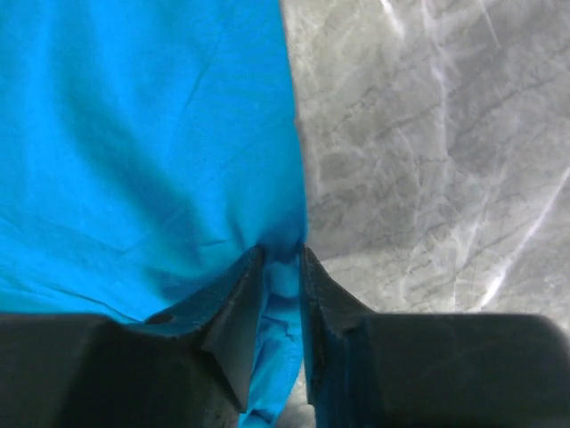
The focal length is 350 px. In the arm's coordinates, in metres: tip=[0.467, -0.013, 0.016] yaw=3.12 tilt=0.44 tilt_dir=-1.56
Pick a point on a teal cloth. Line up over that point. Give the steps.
Teal cloth: pixel (151, 164)
Spot straight below the gripper: (279, 255)
Error right in the picture ≈ -0.047 m
Error up in the picture ≈ 0.041 m
Picture right, in the arm's axes = (cos(yaw), sin(yaw)) = (cos(3.12), sin(3.12)) = (-1.000, 0.022)
Picture up, in the arm's axes = (-sin(yaw), cos(yaw)) = (-0.022, -1.000)
Move = error right × picture right + error up × picture up = -0.047 × (-1.000, 0.022) + 0.041 × (-0.022, -1.000) = (0.046, -0.042) m
Target = tip + move = (0.467, -0.013) + (0.046, -0.042) = (0.513, -0.055) m
Distance to move = √(0.046² + (-0.042)²) = 0.062 m
Lined up already (within 0.02 m)? 0.062 ≥ 0.02, so no
